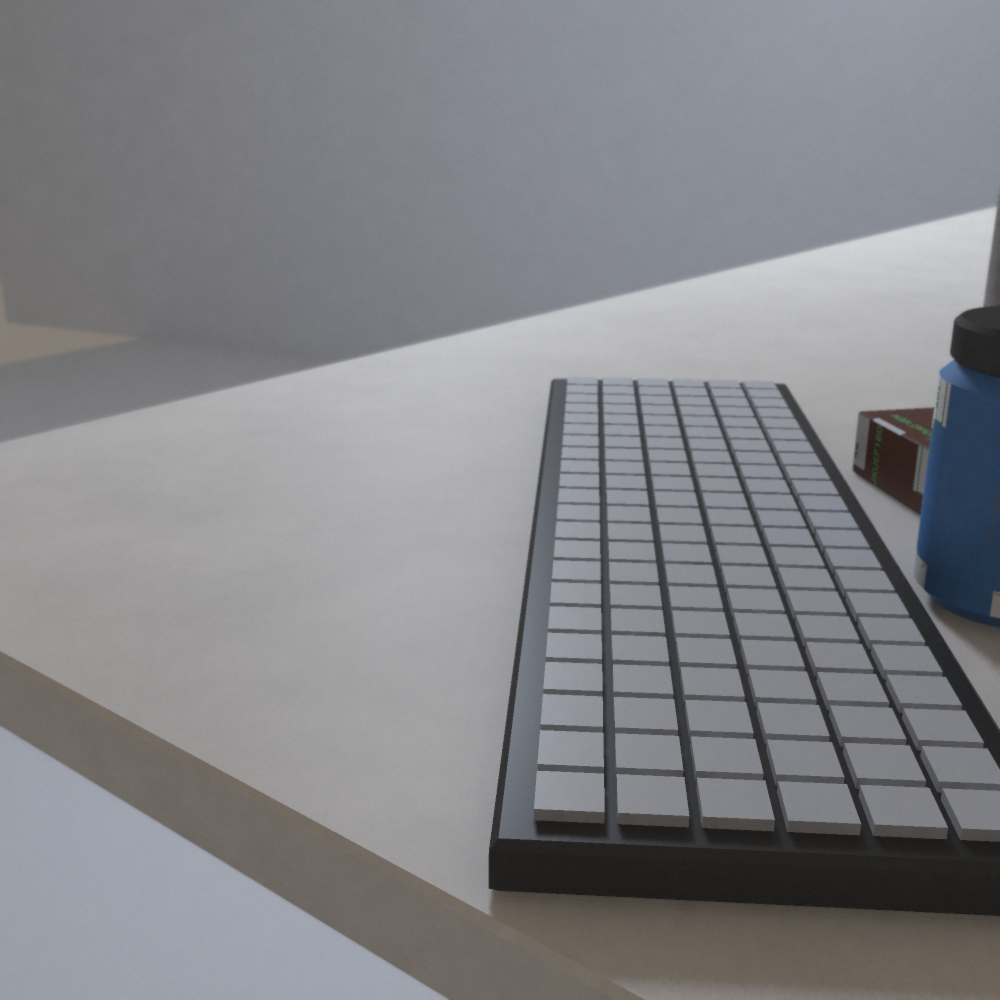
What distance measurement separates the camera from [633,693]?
328 mm

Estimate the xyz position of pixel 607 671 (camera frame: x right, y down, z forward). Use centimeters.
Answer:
(3.1, 4.9, 34.5)

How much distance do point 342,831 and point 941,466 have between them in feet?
0.77

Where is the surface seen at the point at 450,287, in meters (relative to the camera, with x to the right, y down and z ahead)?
(-0.185, -0.794, 4.538)

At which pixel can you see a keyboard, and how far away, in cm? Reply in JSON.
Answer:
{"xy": [730, 674], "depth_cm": 33.8}

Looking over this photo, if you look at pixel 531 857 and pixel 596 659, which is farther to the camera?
pixel 596 659

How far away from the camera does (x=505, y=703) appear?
0.36 meters

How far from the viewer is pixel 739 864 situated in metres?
0.27

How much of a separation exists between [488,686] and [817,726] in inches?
3.97

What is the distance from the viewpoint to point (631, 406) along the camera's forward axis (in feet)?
1.99

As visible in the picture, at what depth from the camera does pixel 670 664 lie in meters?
0.35

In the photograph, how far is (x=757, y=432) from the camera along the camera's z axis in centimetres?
56.5

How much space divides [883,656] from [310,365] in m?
4.53

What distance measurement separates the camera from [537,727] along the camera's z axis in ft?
1.04

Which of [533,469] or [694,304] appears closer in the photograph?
[533,469]

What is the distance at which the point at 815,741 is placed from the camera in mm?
307

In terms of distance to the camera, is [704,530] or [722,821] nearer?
[722,821]

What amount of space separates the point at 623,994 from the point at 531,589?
0.17 metres
